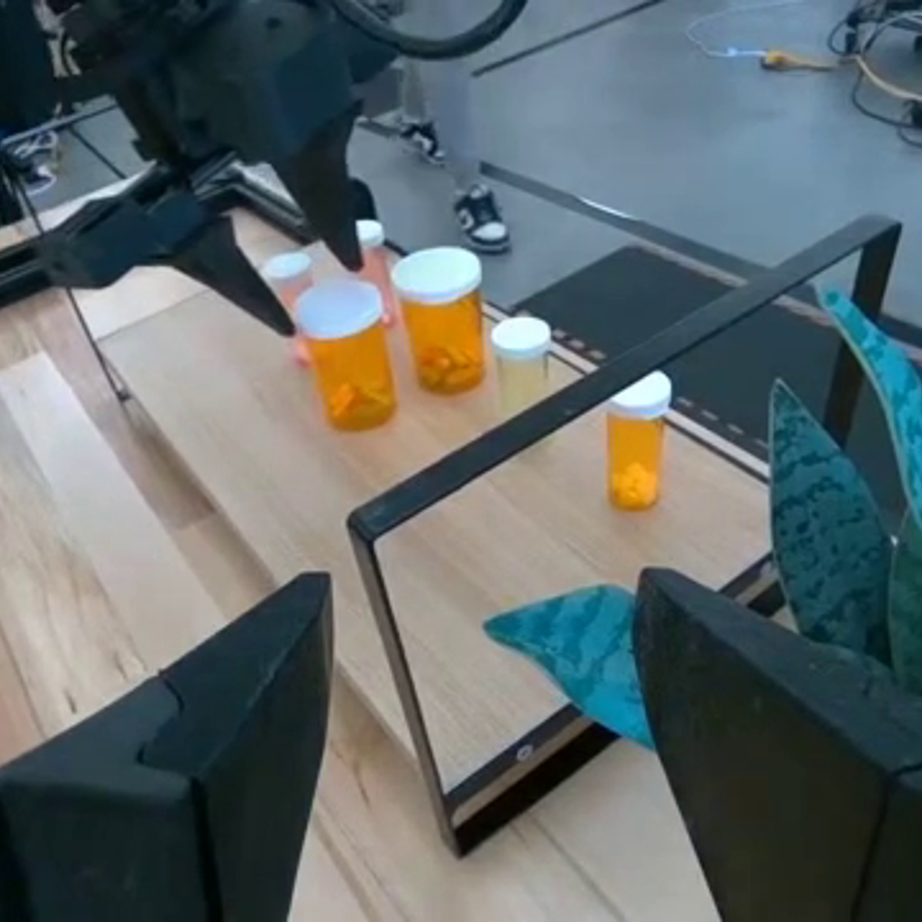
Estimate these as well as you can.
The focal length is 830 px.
Question: To spot the pink bottle seen at (293, 270) near the end of an edge-to-edge sweep of the photo, should the sweep begin at the left or right edge?
A) right
B) left
Answer: A

Question: In a horizontally flipped copy of this photo, which side of the small orange bottle seen at (631, 446) would the pink bottle seen at (293, 270) be on: right or left?
A) left
B) right
Answer: B

Question: Printing this photo line by line beginning at the top, would the pink bottle seen at (293, 270) start printing earlier than the small orange bottle seen at (631, 446)?
A) no
B) yes
Answer: B

Question: Facing the camera, which way do I nudge the orange medicine bottle seen at (339, 306) so it gets nearer the small orange bottle seen at (631, 446), my left or right?
A) left
B) right
Answer: A

Question: If you spun the picture half a turn, which of the orange medicine bottle seen at (339, 306) or the small orange bottle seen at (631, 446) would sit lower in the frame?
A) the small orange bottle
B) the orange medicine bottle
Answer: B

